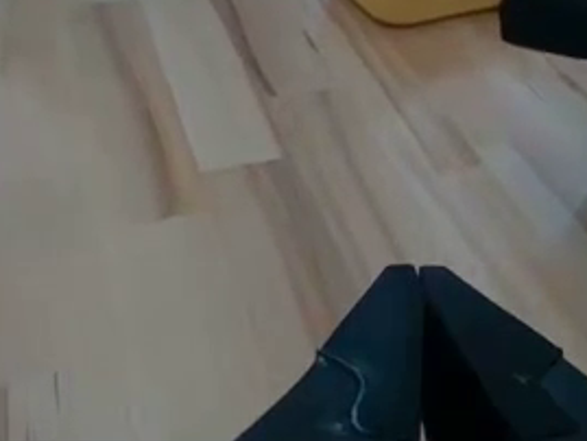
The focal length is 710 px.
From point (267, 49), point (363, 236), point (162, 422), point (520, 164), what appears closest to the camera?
point (162, 422)

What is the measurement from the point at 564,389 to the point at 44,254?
26.7 centimetres

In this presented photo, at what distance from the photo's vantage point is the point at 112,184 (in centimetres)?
33.3

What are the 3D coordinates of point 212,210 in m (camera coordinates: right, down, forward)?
(-0.035, -0.005, 0.322)

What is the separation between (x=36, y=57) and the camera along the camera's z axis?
1.324 feet

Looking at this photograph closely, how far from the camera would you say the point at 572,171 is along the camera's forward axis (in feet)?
1.15

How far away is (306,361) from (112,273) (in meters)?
0.09

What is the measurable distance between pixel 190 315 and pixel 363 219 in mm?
90

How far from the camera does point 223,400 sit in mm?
256

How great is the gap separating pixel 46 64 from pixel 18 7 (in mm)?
71

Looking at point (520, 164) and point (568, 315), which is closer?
point (568, 315)

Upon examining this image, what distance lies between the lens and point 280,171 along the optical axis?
34.3cm

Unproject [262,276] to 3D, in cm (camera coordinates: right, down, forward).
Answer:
(-1.2, 2.2, 29.6)

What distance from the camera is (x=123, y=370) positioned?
264 millimetres

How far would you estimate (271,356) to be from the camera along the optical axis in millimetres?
269

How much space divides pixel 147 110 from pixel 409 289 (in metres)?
0.30

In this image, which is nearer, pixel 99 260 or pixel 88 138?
pixel 99 260

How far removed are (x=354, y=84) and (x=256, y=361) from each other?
0.622ft

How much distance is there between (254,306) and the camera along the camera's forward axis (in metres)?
0.28

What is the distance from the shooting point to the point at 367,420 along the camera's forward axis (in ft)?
0.20

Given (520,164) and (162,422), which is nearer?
(162,422)

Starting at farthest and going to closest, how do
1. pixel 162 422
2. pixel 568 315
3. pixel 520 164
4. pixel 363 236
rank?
pixel 520 164 → pixel 363 236 → pixel 568 315 → pixel 162 422

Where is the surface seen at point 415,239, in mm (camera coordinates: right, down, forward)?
(55, 8, 314)
